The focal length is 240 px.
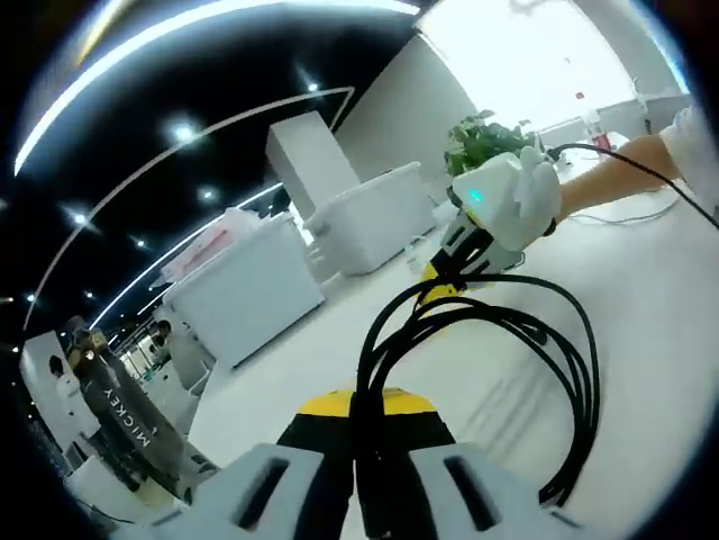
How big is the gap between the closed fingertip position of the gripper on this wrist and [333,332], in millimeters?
342

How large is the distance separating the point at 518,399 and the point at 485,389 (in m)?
0.033

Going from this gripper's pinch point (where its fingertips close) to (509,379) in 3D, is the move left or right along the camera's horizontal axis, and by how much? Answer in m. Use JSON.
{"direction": "right", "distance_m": 0.118}

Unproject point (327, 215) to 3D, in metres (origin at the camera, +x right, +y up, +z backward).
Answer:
(-0.114, 0.166, -0.654)

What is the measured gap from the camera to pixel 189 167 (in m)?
2.445

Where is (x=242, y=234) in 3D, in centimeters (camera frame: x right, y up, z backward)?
(-33.0, 10.4, -55.6)

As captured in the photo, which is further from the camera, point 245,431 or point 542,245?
point 542,245

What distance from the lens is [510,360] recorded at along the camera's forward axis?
171 millimetres

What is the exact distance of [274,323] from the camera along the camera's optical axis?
0.603m

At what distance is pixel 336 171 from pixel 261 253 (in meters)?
2.651

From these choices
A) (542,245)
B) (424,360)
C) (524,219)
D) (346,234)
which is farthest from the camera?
(346,234)

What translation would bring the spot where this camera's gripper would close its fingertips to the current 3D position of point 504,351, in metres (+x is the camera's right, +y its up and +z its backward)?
(0.129, -0.021, -0.060)

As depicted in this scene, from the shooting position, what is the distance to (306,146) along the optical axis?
2713 mm

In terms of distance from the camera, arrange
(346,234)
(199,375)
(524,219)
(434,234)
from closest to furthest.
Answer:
1. (524,219)
2. (346,234)
3. (434,234)
4. (199,375)

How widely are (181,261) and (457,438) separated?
2.439 feet

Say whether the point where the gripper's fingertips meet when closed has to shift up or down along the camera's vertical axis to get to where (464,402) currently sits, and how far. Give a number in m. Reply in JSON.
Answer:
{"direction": "down", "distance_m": 0.054}

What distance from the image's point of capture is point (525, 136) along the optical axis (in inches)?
25.73

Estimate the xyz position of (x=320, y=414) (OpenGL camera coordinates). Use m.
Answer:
(-0.018, -0.053, -0.077)

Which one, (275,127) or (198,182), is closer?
(275,127)

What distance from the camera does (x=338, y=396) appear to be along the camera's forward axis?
93mm

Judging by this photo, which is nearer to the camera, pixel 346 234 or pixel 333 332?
pixel 333 332

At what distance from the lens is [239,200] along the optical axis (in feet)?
14.101

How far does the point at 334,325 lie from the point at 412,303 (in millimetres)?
187

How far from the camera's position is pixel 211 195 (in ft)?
11.567

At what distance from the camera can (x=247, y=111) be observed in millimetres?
2050

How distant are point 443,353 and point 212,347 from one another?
58.0cm

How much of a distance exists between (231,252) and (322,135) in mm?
2964
